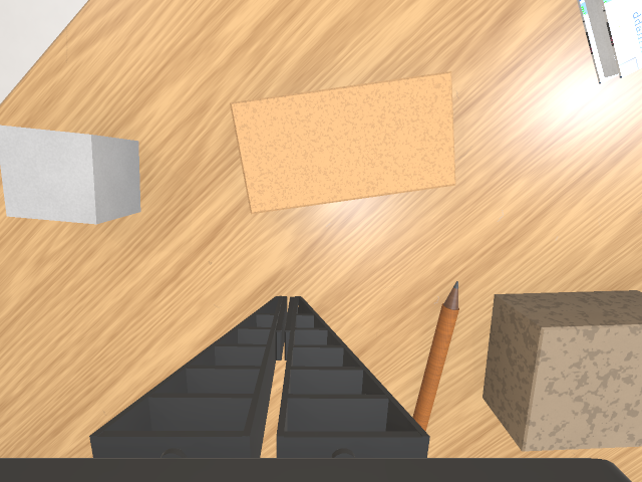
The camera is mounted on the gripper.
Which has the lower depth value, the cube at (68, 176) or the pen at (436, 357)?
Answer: cube
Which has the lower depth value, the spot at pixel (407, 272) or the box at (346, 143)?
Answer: box at (346, 143)
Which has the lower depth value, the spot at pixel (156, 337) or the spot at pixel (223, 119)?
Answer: spot at pixel (223, 119)
